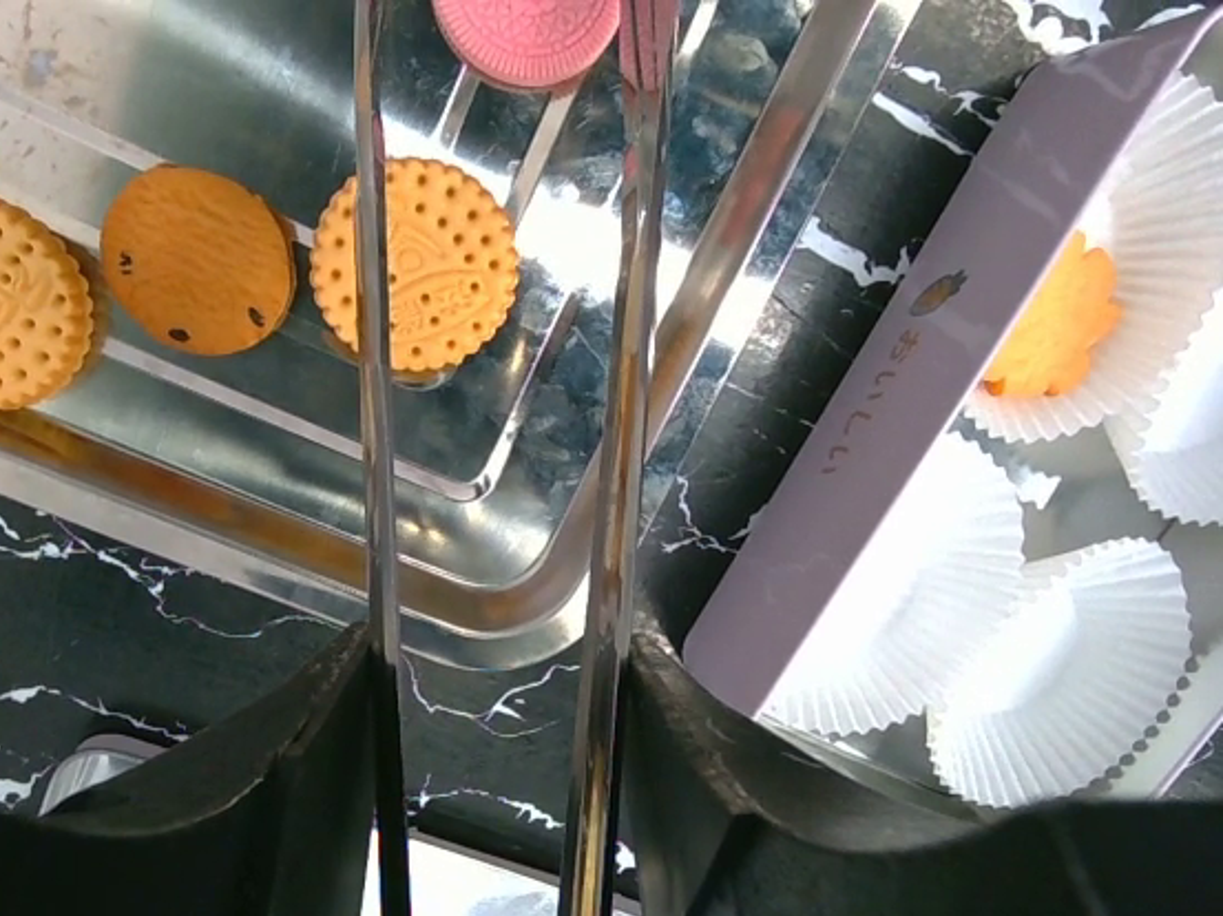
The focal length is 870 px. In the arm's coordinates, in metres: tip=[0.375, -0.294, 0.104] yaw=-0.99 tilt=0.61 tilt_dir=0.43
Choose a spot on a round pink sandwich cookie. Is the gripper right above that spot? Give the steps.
Round pink sandwich cookie: at (527, 34)
Spot straight below the gripper: (476, 526)
Gap right in the image ~ 0.011 m
Gap up in the image ~ 0.116 m
Image right, in the arm's axes = (cos(yaw), sin(yaw)) = (cos(-0.99), sin(-0.99)) = (0.549, -0.836)
Image up, in the arm's axes = (-sin(yaw), cos(yaw)) = (0.836, 0.549)
Move = gap right * image right + gap up * image up = 0.011 * (0.549, -0.836) + 0.116 * (0.836, 0.549) = (0.103, 0.054) m
New position = tip + move = (0.375, -0.294) + (0.103, 0.054) = (0.478, -0.240) m
Distance to move = sqrt(0.103**2 + 0.054**2) = 0.116 m
Lined up (within 0.02 m)? 0.116 >= 0.02, so no
